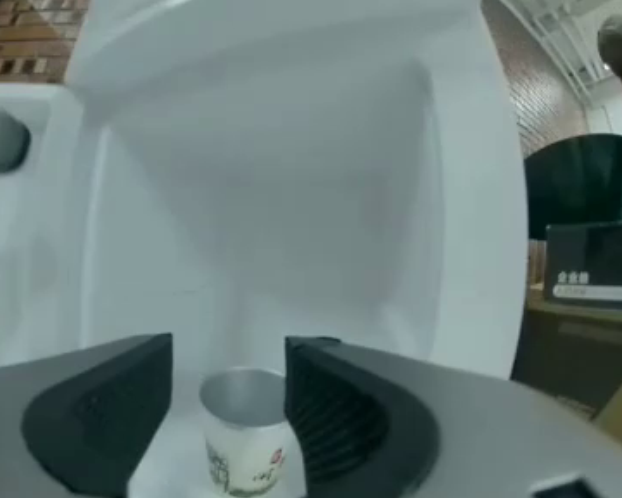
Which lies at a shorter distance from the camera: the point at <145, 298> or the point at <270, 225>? point at <145, 298>
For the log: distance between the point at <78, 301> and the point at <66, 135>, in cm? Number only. 13.9
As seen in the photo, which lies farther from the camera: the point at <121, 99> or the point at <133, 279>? point at <133, 279>
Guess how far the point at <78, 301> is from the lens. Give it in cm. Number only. 15.0
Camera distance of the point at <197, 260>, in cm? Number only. 28.1
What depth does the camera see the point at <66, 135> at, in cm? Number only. 13.3
